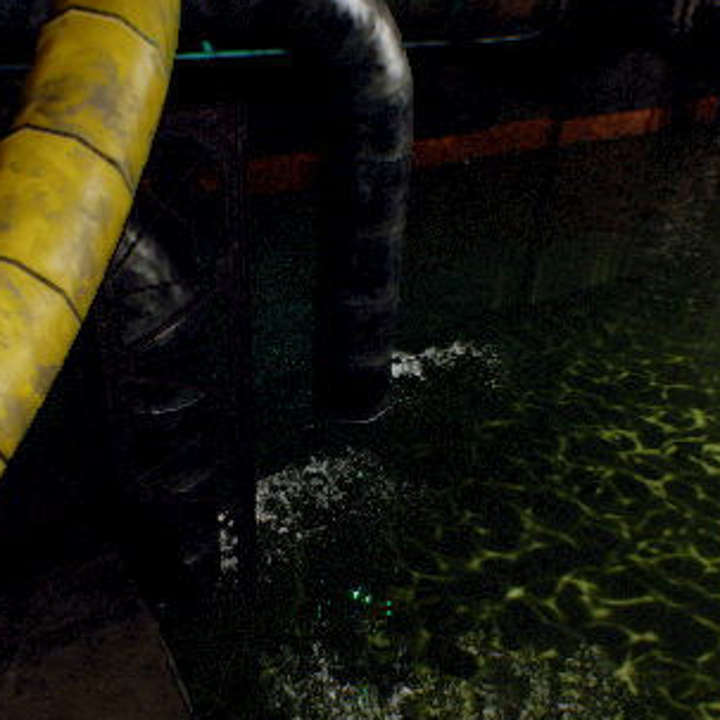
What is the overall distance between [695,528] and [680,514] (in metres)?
0.34

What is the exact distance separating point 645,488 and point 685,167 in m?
8.14

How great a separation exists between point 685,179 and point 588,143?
396 cm

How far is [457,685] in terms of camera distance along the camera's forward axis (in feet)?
28.5

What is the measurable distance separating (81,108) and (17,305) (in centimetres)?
69

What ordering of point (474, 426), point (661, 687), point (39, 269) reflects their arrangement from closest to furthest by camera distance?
point (39, 269)
point (661, 687)
point (474, 426)

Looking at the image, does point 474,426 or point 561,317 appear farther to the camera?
point 561,317

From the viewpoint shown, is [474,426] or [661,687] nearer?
[661,687]

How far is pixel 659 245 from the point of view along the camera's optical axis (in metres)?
17.8

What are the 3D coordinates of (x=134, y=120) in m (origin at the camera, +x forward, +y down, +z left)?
(2.48, -0.75, 0.72)

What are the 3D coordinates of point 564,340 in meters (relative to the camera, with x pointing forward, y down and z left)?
(15.42, -0.31, -4.05)

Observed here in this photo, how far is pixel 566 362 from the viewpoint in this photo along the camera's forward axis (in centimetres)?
1496

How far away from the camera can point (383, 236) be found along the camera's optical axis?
5273 mm

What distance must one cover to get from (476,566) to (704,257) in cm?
906

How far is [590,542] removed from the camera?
1079cm

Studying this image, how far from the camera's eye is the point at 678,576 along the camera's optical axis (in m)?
10.4

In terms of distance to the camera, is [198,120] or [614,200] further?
[614,200]

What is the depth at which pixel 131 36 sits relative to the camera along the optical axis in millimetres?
2534

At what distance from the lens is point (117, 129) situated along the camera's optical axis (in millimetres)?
2420

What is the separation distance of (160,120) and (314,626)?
5.52 meters

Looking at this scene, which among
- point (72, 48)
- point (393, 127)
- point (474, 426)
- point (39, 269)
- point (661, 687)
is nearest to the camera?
point (39, 269)

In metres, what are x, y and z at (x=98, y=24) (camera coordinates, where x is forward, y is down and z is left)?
(2.49, -1.05, 0.83)

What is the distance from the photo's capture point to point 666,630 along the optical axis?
944 cm
